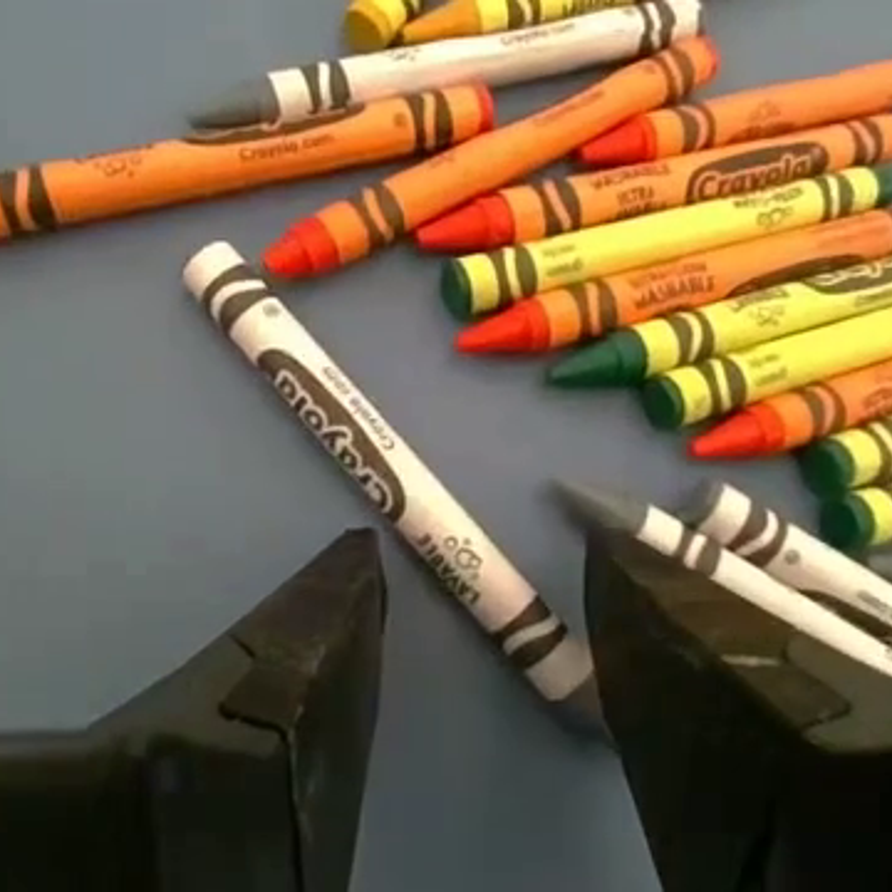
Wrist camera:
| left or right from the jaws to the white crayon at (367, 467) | left |
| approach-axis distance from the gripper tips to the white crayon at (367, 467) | 0.006 metres |
